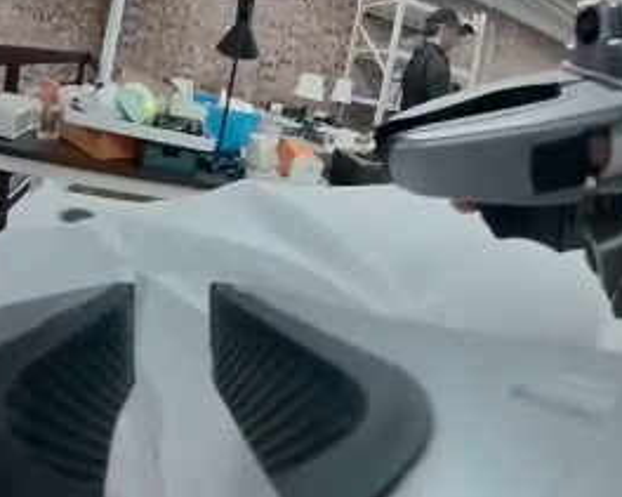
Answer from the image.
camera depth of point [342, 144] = 160 cm
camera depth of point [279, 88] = 294 cm
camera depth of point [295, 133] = 222 cm
